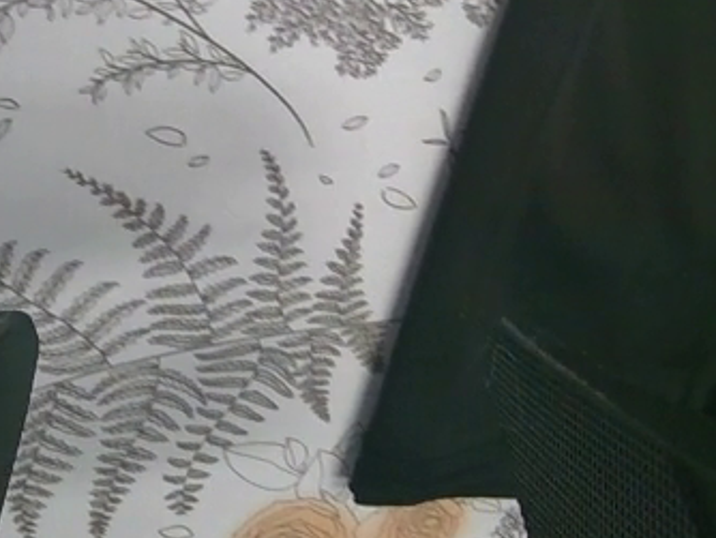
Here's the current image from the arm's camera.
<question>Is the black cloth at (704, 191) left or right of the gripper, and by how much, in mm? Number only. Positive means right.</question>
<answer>121</answer>
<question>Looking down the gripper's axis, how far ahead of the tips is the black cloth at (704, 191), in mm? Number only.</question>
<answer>73</answer>
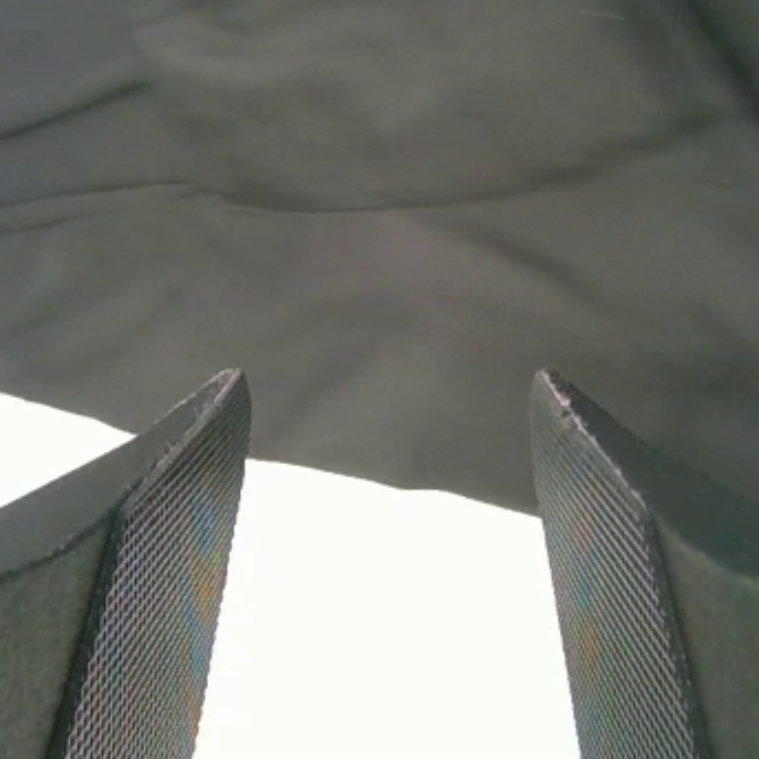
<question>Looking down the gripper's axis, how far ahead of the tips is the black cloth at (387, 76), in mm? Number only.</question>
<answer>115</answer>
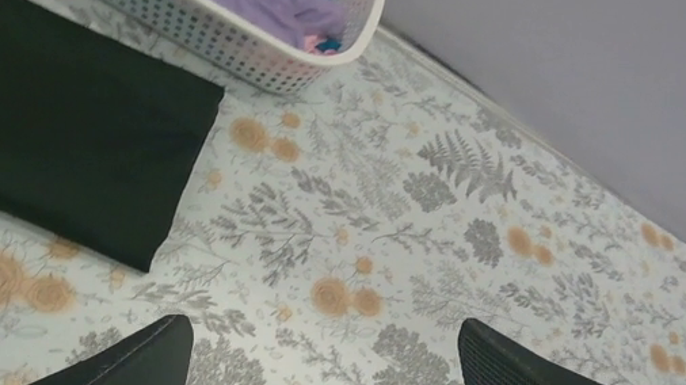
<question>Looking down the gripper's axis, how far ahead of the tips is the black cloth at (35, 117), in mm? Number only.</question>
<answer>276</answer>
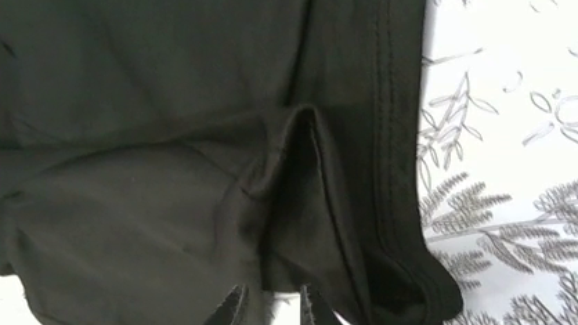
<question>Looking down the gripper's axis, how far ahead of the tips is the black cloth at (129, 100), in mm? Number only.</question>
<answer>105</answer>
